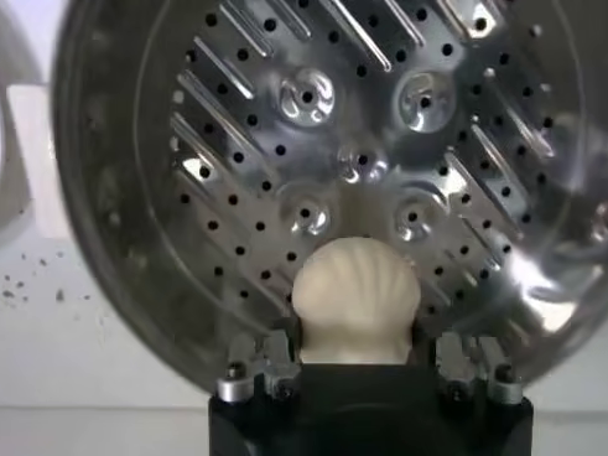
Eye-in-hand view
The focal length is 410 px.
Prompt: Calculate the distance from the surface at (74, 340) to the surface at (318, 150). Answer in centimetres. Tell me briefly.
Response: About 39.9 cm, straight-line.

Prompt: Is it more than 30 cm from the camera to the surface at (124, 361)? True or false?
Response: True

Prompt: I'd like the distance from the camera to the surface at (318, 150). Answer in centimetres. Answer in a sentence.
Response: It's 23.2 cm away.

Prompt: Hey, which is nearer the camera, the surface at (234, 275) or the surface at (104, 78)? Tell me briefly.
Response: The surface at (104, 78), it seems.

